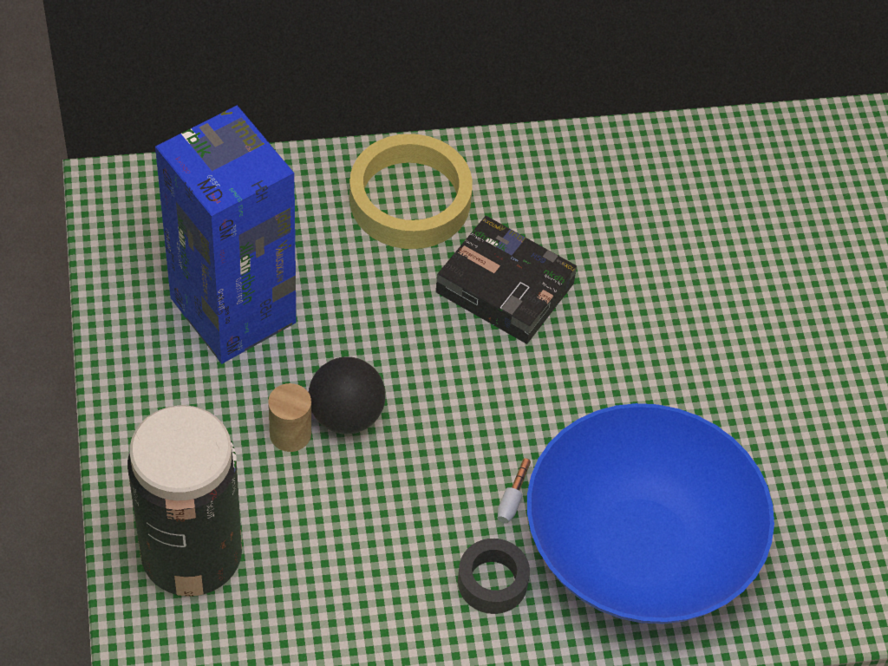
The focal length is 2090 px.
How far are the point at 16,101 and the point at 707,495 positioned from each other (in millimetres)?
1587

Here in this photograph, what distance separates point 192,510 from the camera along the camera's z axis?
53.55 inches

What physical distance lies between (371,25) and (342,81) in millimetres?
78

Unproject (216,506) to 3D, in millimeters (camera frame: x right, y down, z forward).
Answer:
(-149, 114, 1372)

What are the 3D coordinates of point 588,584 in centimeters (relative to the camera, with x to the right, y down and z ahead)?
(10.2, 17.7, 147.5)

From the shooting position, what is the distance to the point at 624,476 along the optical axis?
5.013ft

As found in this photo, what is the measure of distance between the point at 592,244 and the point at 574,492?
236 mm

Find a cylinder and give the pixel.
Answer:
[290,417]

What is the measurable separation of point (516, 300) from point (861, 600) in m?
0.339

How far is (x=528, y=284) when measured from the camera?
62.95 inches

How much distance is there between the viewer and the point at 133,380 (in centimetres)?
156.4

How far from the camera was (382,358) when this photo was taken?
1586mm

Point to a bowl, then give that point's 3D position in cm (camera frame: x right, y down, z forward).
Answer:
[649,512], at (15.0, 13.1, 151.8)

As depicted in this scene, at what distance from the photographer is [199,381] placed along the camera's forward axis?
156.6 centimetres

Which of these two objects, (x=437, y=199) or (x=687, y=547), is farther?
(x=437, y=199)

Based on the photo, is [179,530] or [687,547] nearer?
[179,530]

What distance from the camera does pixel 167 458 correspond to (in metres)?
1.355

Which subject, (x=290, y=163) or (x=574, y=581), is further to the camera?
(x=290, y=163)

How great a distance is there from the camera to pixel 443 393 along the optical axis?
157.1 cm
